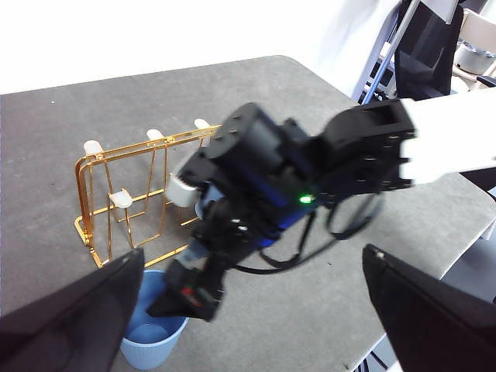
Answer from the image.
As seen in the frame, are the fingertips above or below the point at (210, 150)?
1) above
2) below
2
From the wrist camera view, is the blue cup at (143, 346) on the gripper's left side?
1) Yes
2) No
1
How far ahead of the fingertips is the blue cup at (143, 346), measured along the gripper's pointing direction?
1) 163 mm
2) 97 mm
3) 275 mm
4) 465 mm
1
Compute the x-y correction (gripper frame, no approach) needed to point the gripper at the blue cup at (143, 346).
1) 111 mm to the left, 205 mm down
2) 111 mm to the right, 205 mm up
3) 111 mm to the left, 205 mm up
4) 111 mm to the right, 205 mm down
1
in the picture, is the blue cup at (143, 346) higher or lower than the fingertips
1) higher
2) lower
2
